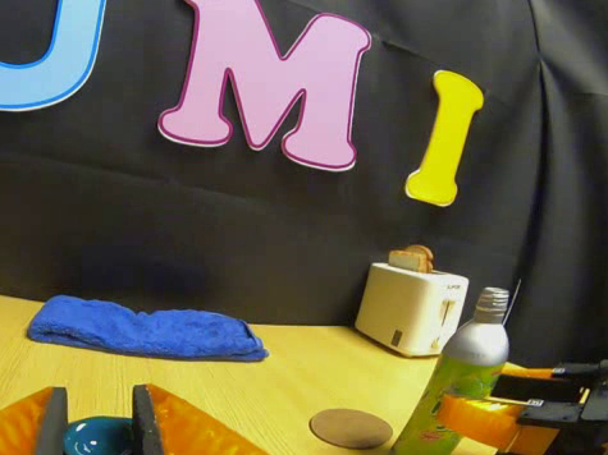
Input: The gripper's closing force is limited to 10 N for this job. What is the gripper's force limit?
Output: The gripper's force limit is 10 N.
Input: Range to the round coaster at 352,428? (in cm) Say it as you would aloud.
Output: Thirty-eight centimetres.
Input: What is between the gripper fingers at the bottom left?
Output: A round, dark teal object
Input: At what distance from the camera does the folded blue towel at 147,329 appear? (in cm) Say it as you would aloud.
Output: Fifty-four centimetres.
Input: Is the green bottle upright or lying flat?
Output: The green bottle is upright, though it looks tilted in the picture.
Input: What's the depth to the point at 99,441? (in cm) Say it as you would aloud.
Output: Ten centimetres.
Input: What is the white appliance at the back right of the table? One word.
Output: Toaster
